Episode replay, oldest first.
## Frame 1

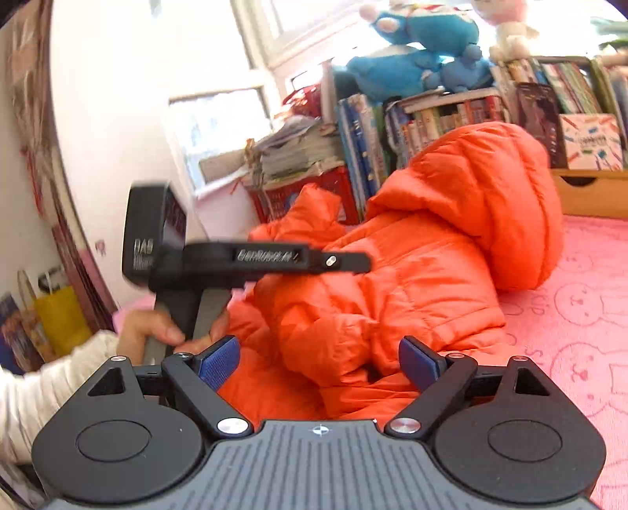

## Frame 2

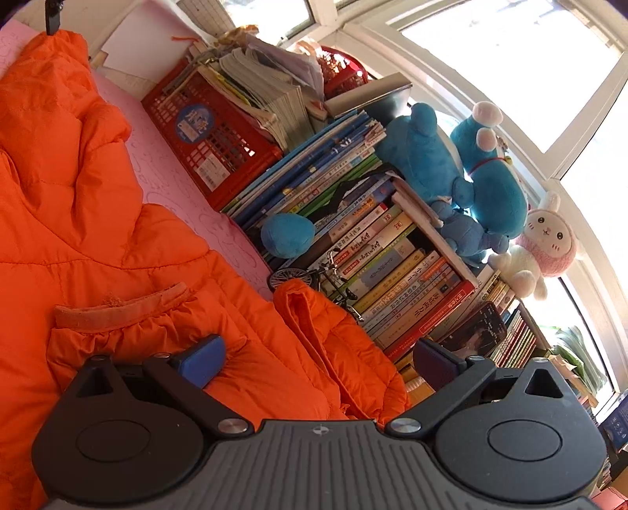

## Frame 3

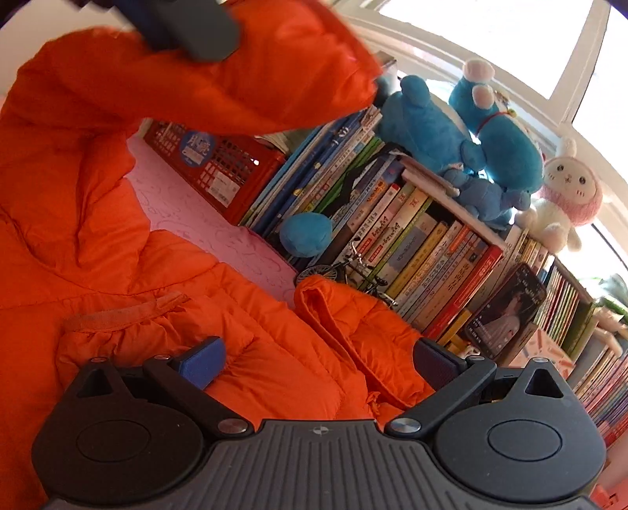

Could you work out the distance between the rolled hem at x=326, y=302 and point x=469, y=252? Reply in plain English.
About 27.2cm.
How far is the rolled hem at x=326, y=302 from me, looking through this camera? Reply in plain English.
The rolled hem at x=326, y=302 sits about 26.0cm away.
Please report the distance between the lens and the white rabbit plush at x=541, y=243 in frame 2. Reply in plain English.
I'd estimate 45.4cm.
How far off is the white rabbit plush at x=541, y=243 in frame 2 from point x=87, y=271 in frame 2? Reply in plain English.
Close to 64.2cm.
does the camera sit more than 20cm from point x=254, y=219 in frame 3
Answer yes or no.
yes
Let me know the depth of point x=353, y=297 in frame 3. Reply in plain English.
Depth: 35.5cm.
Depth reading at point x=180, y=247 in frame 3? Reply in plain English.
Close to 20.9cm.
